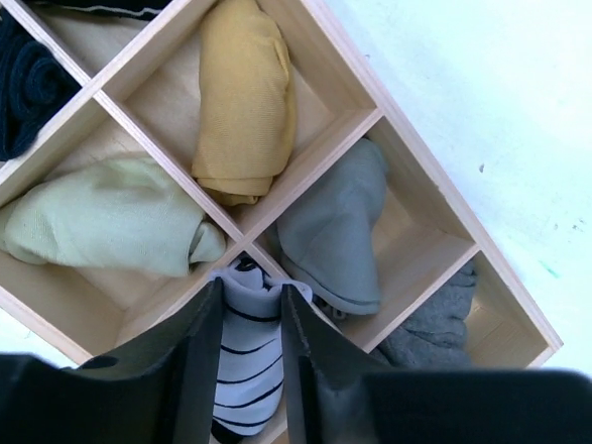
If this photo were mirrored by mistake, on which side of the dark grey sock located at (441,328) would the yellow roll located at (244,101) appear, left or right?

right

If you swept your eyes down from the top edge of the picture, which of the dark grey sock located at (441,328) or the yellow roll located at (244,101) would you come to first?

the yellow roll

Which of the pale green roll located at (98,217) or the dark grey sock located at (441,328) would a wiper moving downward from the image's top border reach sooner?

the pale green roll

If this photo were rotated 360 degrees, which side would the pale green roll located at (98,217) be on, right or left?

left

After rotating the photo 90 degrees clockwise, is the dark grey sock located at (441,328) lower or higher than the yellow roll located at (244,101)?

lower

